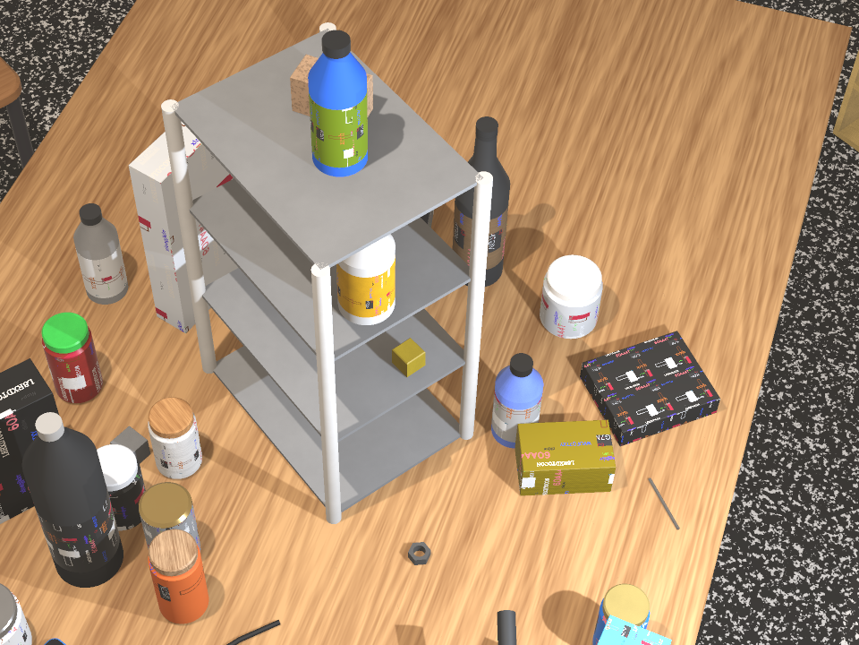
Depth-wise, the surface at (135, 148) exceeds the cube at pixel (408, 356) by 49 centimeters.
The distance between the lens and the nut at pixel (419, 547) is 207 centimeters.
In this image, the depth of the jar at pixel (174, 438) is roughly 206 centimeters.
Looking through the camera, the surface at (381, 597) is about 204 centimeters away.
Depth-wise, the surface at (556, 296) exceeds the surface at (185, 539) by 31 centimeters.
The distance between the lens and the surface at (483, 159) is 216 centimeters.
In camera coordinates, the surface at (164, 494) has a depth of 198 centimeters.
The surface at (192, 571) is at a depth of 192 centimeters.
